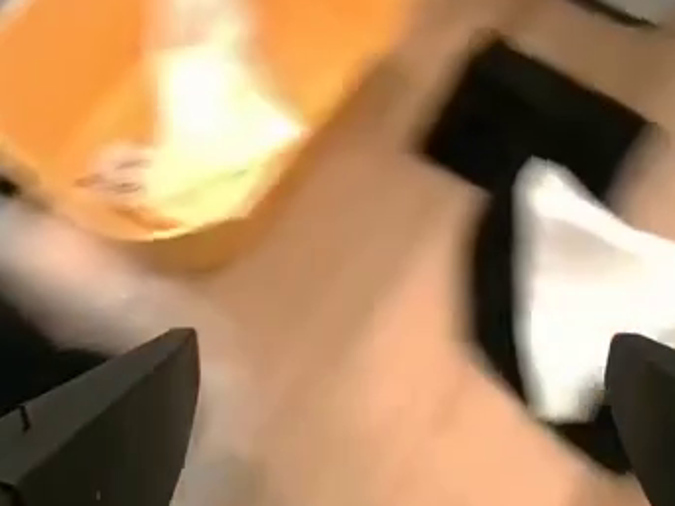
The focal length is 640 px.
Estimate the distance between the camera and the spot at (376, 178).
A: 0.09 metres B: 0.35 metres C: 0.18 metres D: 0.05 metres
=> B: 0.35 metres
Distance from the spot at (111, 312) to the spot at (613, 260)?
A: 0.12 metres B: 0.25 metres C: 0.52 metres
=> B: 0.25 metres
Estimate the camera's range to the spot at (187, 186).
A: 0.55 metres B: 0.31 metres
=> B: 0.31 metres
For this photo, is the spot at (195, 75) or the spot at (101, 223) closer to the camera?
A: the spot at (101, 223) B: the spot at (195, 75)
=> A: the spot at (101, 223)
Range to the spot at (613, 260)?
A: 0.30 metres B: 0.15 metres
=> A: 0.30 metres
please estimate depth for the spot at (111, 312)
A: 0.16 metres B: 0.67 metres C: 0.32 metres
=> C: 0.32 metres
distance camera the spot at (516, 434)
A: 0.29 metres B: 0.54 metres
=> A: 0.29 metres
